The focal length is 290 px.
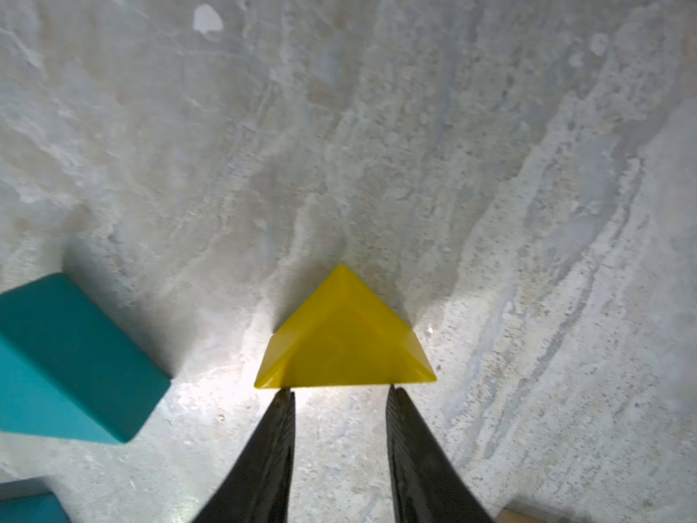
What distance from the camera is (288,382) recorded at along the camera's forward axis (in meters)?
0.094

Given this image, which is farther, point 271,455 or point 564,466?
point 564,466

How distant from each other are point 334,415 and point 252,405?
35 mm

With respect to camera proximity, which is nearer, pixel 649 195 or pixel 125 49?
pixel 125 49

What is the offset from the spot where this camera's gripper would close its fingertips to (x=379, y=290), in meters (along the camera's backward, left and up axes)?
(-0.019, -0.015, 0.039)

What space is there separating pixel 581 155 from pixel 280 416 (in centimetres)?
13.0

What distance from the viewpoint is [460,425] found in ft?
0.443

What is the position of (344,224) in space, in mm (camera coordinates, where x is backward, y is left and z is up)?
(-107, 2, 13)

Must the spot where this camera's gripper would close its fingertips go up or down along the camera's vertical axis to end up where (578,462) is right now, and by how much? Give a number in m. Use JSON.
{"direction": "down", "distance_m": 0.040}

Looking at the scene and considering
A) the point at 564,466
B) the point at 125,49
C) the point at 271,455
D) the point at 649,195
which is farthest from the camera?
the point at 564,466

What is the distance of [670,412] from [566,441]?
0.164 feet

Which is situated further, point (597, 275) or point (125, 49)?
point (597, 275)

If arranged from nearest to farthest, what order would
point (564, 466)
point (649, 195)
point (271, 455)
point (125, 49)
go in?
point (271, 455), point (125, 49), point (649, 195), point (564, 466)

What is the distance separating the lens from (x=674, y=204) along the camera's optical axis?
0.118 meters

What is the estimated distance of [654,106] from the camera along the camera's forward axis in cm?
10.8

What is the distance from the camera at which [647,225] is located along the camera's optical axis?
4.69 inches

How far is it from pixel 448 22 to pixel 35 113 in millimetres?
134

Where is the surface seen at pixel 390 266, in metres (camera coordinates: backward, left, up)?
(-0.113, -0.016, -0.002)

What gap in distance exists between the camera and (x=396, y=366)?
9.5 cm

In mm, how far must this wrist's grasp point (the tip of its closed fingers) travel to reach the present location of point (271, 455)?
33

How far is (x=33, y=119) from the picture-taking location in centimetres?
8.9

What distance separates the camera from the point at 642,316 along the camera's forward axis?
0.425ft

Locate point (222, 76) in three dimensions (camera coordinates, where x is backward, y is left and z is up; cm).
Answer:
(-9.2, 4.0, 5.5)

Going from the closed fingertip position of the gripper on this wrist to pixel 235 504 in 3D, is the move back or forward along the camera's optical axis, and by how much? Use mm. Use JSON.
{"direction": "back", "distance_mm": 40}

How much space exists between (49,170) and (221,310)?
7.0 centimetres

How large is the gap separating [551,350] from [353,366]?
92 mm

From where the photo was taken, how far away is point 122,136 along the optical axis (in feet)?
0.304
